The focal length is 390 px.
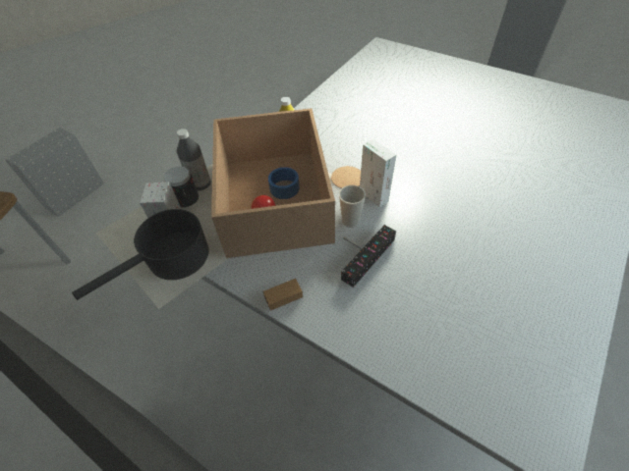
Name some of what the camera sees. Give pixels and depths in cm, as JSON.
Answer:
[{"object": "bottle", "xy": [193, 160], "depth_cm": 115.0}, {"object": "cup", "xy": [351, 209], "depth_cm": 105.8}, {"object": "pot", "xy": [162, 243], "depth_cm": 110.8}, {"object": "jar", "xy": [182, 185], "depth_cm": 113.2}]

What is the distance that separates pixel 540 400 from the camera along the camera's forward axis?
32.26 inches

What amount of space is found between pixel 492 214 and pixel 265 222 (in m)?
0.66

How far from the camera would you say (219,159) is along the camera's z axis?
113.3cm

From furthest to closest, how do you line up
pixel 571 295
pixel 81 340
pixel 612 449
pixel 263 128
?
pixel 81 340 > pixel 612 449 > pixel 263 128 > pixel 571 295

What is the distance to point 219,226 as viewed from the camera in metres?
0.97

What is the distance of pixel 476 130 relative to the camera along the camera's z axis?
4.547 feet

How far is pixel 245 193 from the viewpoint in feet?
4.01

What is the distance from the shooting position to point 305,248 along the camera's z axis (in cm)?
108.7

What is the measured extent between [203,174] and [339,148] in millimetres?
460

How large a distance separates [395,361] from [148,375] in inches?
44.88

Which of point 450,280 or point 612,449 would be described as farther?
point 612,449

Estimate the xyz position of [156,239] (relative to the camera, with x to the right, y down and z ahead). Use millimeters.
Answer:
(-441, 12, 1104)

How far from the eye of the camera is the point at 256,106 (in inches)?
108.41

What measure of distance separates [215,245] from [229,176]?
281 mm

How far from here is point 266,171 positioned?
1285mm

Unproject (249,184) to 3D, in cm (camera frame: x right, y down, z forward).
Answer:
(-20.7, -16.0, 124.7)

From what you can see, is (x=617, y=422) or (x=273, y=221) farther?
(x=617, y=422)
